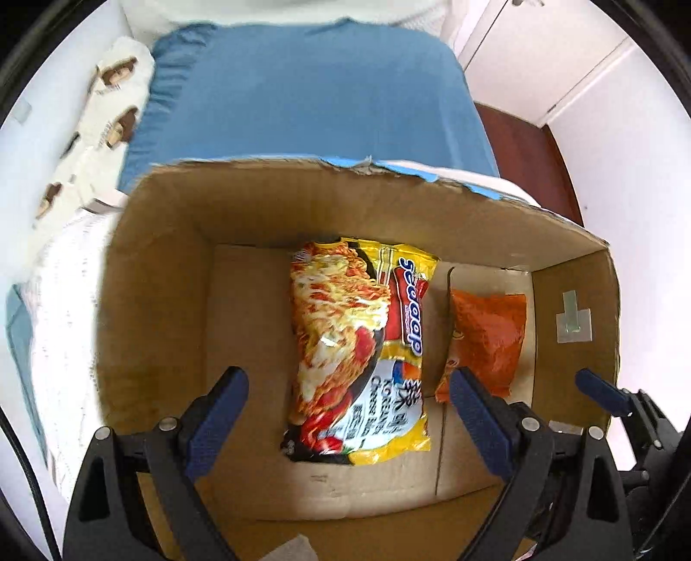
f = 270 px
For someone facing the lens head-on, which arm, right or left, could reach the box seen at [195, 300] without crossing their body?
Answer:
right
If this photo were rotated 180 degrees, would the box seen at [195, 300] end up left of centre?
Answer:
no
